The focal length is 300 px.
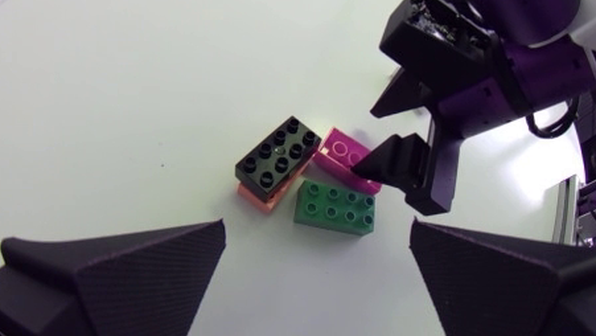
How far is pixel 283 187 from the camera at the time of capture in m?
0.23

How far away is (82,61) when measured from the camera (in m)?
0.25

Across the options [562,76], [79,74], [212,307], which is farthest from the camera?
[79,74]

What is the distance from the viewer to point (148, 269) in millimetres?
66

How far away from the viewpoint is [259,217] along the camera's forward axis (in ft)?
0.78

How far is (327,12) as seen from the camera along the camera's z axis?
365 mm

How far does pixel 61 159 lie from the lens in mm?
207

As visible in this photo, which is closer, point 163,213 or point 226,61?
point 163,213

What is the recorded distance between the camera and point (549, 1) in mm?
81

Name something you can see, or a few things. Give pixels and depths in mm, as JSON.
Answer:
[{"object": "black brick", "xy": [279, 156], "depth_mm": 217}]

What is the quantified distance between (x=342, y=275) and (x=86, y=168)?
0.24m

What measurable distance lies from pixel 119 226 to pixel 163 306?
6.64 inches

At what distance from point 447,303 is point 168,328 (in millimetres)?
84

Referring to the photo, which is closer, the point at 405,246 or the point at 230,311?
the point at 230,311

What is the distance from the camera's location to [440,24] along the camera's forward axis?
147mm

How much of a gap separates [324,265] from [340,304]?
0.04 meters

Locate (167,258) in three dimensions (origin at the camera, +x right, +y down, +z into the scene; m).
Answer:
(-0.036, 0.025, 0.075)

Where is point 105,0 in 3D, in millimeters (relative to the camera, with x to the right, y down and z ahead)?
(-256, -210, 285)
